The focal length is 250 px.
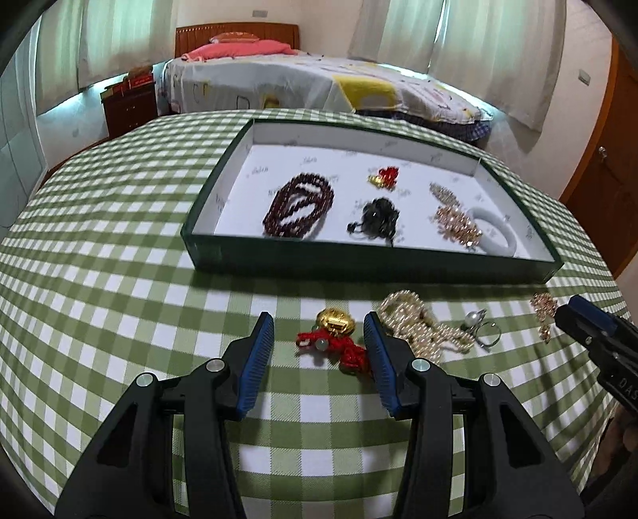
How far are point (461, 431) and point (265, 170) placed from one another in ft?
0.89

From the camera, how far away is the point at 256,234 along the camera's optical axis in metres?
0.17

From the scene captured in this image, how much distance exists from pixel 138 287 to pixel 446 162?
38.1 cm

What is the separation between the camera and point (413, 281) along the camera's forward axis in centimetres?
16.0

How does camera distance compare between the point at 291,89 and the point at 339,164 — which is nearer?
the point at 339,164

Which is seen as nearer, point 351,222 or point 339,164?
point 351,222

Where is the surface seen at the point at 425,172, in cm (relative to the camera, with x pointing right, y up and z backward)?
(13.8, 11.0, -28.5)

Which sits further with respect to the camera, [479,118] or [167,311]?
[479,118]

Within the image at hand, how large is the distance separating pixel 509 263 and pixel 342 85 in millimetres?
500

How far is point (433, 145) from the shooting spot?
0.29 meters

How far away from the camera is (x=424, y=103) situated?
0.68 metres

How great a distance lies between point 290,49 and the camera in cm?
160.3

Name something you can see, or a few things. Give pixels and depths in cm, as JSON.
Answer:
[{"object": "green checked tablecloth", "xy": [120, 319], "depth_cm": 11.4}, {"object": "gold charm", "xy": [333, 339], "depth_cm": 12.0}, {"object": "dark green tray", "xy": [359, 266], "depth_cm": 14.3}]

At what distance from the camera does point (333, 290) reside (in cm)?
15.3

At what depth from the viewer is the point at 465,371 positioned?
12.1 cm

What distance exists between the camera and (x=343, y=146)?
11.36 inches

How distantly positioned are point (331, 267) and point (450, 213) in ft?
0.47

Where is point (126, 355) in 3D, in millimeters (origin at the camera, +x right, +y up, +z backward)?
(-112, -57, -101)
